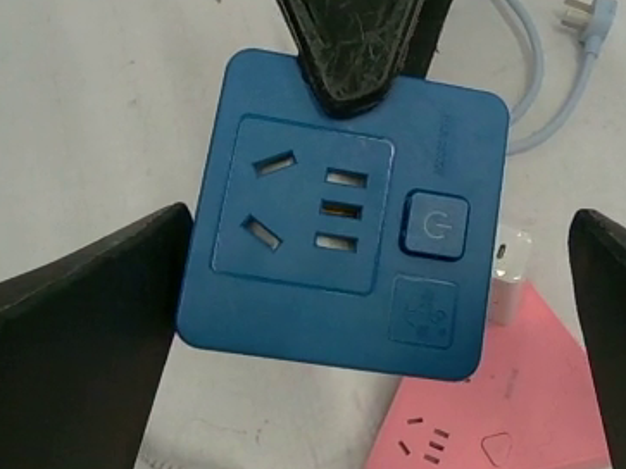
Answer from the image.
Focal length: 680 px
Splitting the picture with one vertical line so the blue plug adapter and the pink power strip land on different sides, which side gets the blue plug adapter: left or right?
Left.
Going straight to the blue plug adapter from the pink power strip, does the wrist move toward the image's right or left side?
Left.
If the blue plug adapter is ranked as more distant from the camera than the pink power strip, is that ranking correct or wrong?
Wrong.
